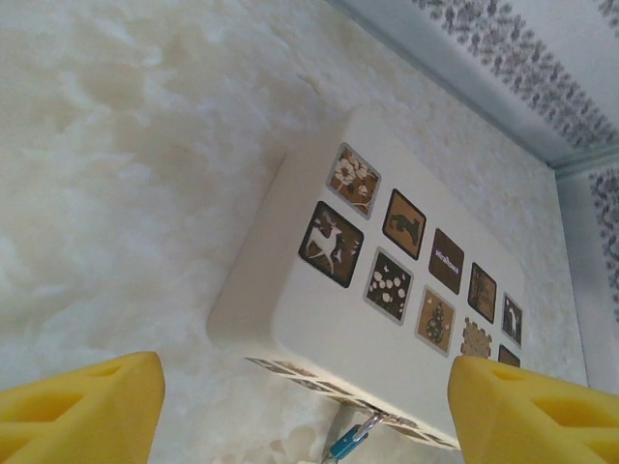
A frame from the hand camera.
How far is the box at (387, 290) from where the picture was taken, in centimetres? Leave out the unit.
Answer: 23.9
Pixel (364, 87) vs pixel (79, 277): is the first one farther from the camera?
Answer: yep
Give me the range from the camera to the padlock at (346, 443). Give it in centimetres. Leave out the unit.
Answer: 27.4
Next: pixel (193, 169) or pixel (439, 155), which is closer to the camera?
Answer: pixel (193, 169)
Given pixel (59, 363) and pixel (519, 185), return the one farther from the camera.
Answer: pixel (519, 185)
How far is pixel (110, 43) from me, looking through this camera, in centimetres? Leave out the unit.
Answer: 25.1
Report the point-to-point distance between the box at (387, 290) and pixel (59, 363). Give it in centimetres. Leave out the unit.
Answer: 18.9
